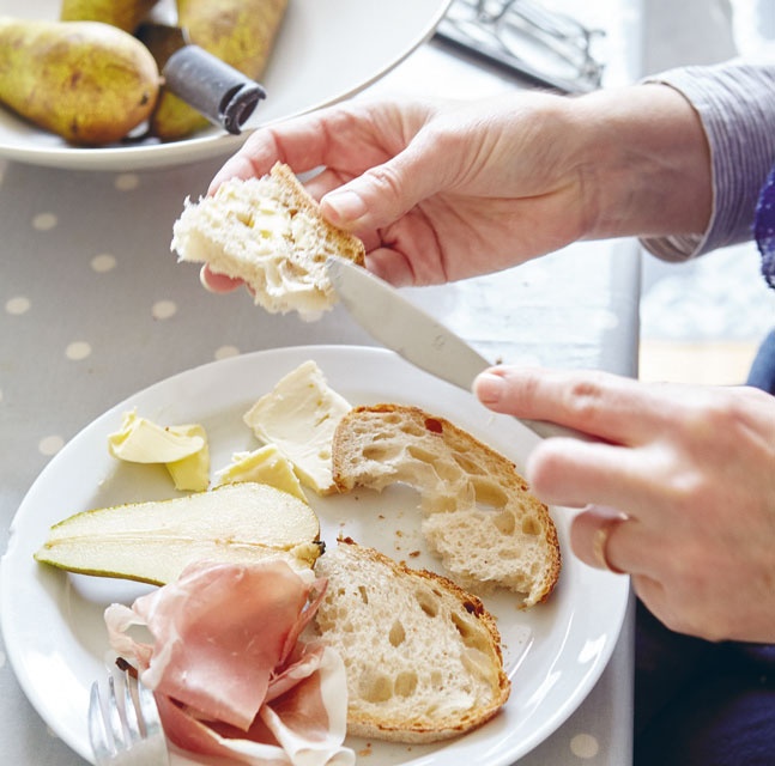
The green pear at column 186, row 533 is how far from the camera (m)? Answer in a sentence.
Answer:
In this image, the depth of the green pear at column 186, row 533 is roughly 0.580 meters.
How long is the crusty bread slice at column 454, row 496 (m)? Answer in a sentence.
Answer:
The object referred to as the crusty bread slice at column 454, row 496 is roughly 0.106 meters long.
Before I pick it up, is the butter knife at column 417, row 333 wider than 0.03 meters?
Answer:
no
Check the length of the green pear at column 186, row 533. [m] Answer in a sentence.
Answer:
The estimate for the length of the green pear at column 186, row 533 is 0.108 meters.
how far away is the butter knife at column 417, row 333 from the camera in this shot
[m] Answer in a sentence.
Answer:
Along the camera's viewing axis, the butter knife at column 417, row 333 is 0.557 meters out.
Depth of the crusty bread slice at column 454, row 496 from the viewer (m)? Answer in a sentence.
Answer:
The crusty bread slice at column 454, row 496 sits 0.609 meters from the camera.
